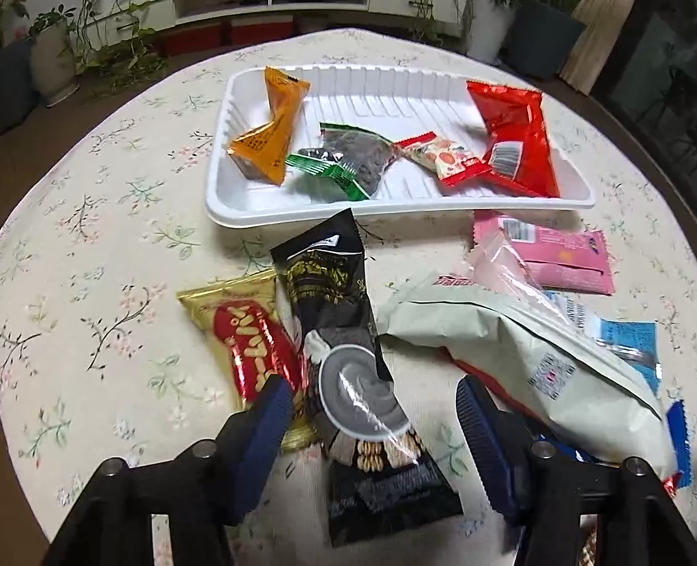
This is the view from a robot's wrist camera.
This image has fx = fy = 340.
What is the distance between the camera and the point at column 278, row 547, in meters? 0.110 m
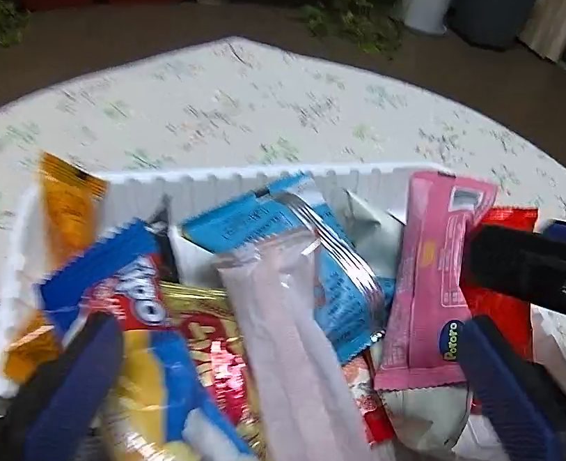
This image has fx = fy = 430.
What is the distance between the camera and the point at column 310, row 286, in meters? 0.152 m
